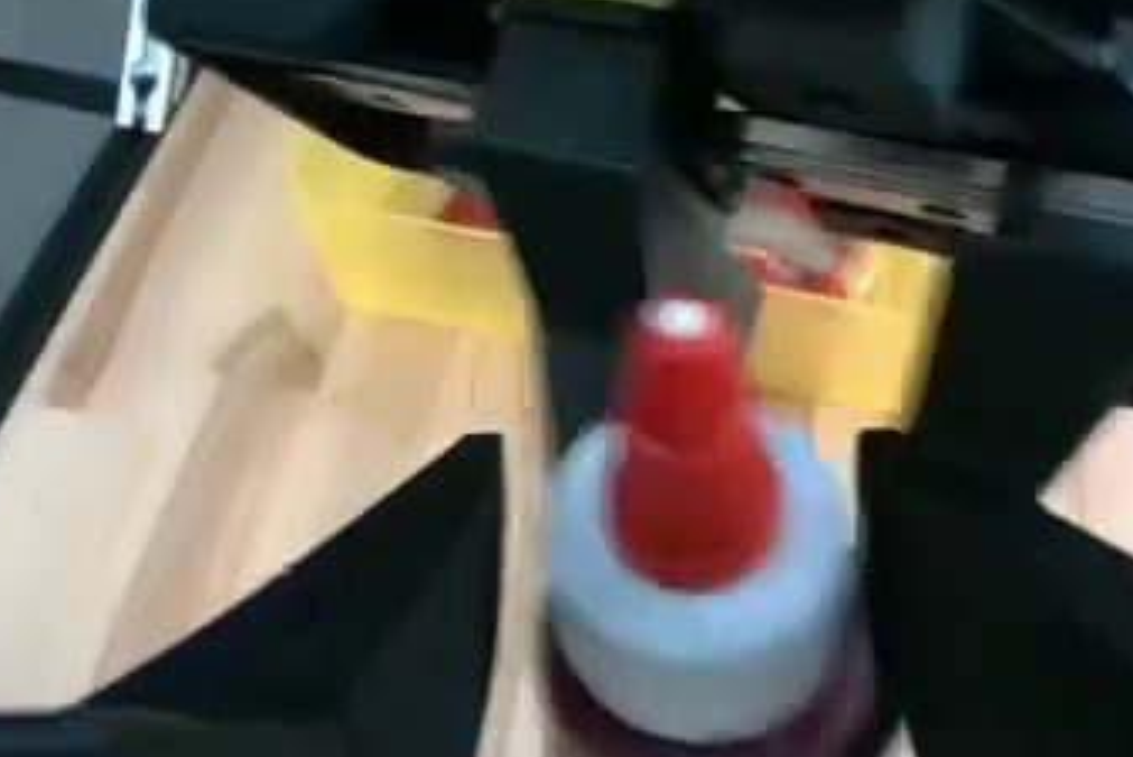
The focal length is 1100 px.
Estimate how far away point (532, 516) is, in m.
0.364
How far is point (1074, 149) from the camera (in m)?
0.112
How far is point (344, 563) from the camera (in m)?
0.077
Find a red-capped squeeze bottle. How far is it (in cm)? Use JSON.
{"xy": [707, 647], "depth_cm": 8.6}
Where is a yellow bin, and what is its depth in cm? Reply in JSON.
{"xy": [421, 267], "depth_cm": 37.4}
